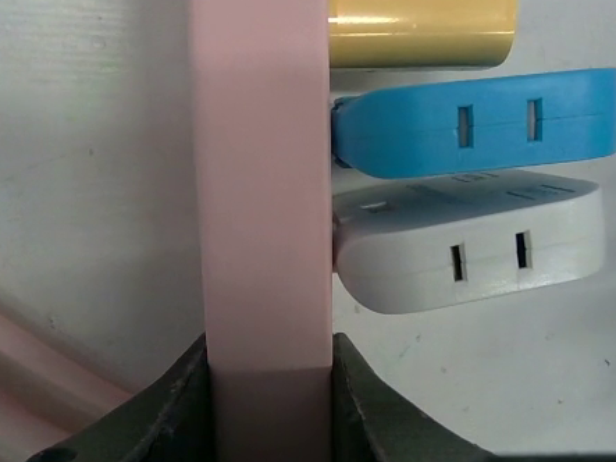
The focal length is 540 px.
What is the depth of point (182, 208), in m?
0.147
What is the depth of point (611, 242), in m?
0.231
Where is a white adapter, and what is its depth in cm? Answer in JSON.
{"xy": [420, 245], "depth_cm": 10.1}
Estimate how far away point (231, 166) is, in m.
0.103
